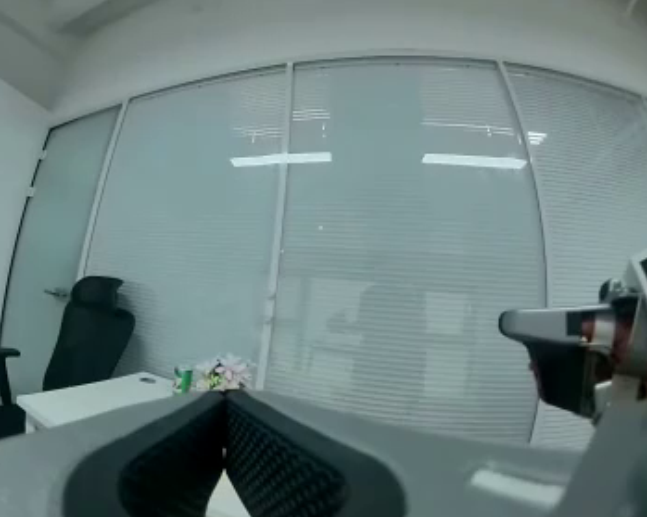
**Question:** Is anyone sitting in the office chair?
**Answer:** No, it's empty.

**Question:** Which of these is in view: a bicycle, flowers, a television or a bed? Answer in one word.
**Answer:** Flowers

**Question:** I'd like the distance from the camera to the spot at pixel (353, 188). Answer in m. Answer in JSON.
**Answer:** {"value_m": 1.199}

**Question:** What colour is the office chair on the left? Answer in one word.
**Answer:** Black

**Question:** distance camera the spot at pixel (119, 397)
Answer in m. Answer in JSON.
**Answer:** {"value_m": 0.677}

